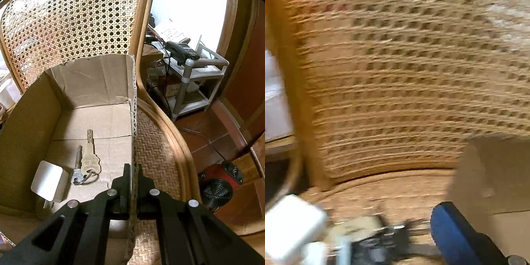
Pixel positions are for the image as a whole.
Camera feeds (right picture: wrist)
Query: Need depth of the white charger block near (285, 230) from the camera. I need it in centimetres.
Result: About 22.7 centimetres from the camera.
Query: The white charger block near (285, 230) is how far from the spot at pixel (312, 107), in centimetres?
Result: Approximately 12.1 centimetres.
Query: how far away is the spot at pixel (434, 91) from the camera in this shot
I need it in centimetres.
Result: Maybe 29.3 centimetres.
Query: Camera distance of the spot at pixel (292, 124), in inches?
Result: Approximately 10.4 inches.
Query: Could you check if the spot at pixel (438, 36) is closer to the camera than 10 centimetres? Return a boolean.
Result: False
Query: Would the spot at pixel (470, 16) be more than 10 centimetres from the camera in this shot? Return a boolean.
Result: True
